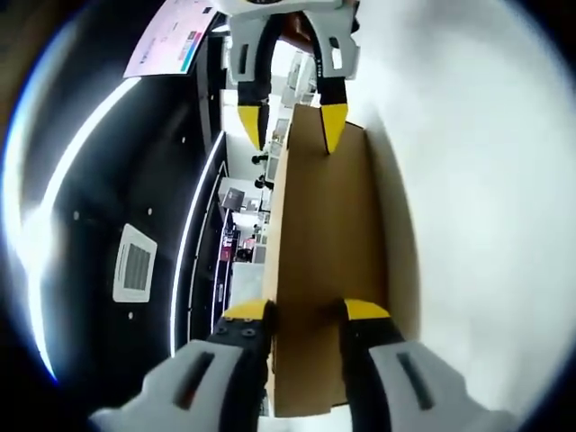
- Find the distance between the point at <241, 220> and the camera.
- 5611 millimeters
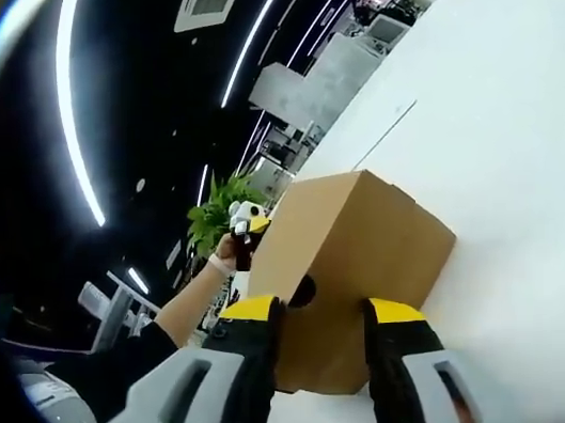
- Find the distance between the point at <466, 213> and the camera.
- 127 millimeters
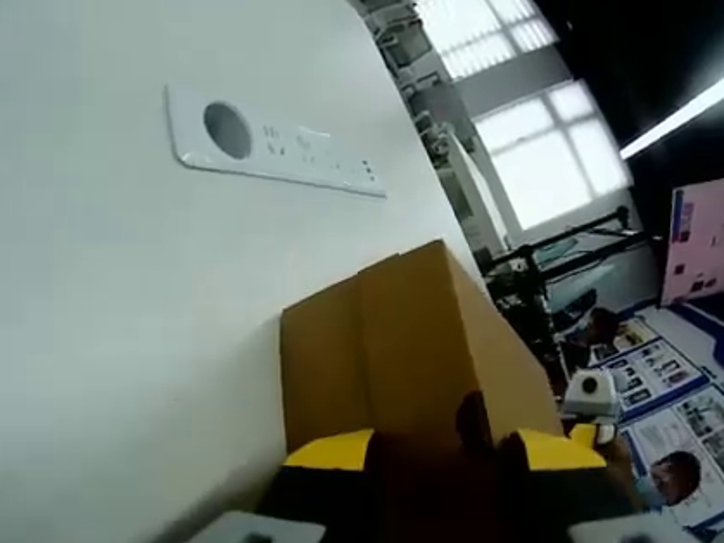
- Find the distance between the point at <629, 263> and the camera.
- 3966 millimeters
